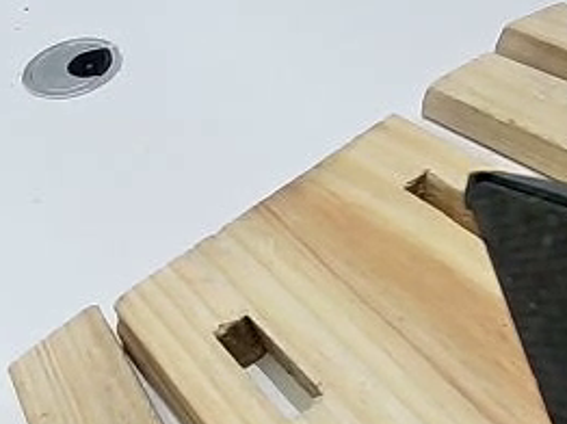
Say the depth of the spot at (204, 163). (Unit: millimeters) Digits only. 323
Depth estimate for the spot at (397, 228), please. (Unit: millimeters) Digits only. 248
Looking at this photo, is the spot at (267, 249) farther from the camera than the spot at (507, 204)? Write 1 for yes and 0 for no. 1
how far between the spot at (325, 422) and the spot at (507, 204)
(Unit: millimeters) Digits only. 121
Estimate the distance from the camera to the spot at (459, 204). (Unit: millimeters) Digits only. 261
